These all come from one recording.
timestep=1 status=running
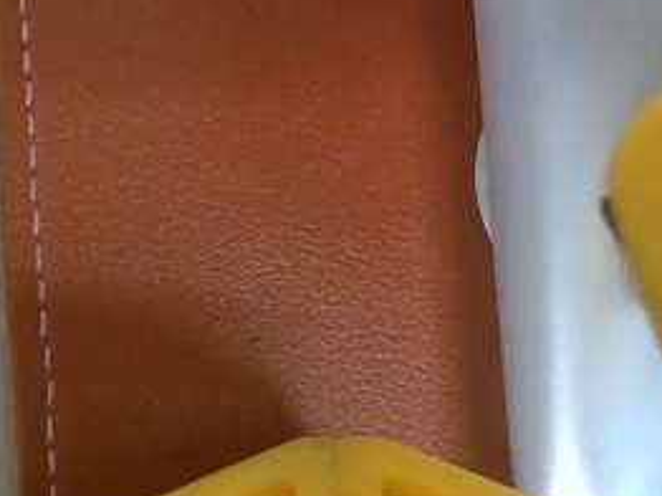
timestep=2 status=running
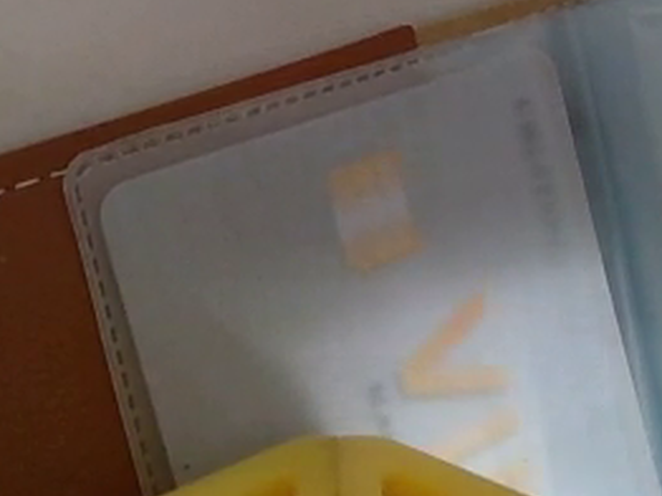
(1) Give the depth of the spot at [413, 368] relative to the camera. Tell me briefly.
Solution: Estimated at 0.102m.
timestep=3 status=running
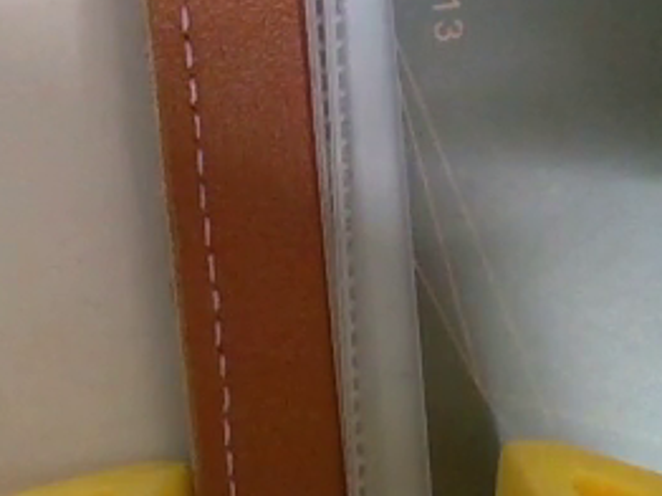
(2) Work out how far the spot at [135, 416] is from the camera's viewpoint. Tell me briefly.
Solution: It's roughly 0.091m from the lens.
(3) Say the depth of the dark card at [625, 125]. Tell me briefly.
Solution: Roughly 0.094m from the viewpoint.
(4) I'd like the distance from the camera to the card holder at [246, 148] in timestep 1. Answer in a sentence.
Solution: The camera is 0.103m from the card holder at [246, 148] in timestep 1.
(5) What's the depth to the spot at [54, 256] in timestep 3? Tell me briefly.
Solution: I'd estimate 0.085m.
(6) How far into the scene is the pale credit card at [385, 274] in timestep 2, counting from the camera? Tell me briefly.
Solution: Somewhere near 0.099m.
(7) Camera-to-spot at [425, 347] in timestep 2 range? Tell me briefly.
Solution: Roughly 0.102m from the viewpoint.
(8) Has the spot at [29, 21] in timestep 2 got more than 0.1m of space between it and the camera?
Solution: No
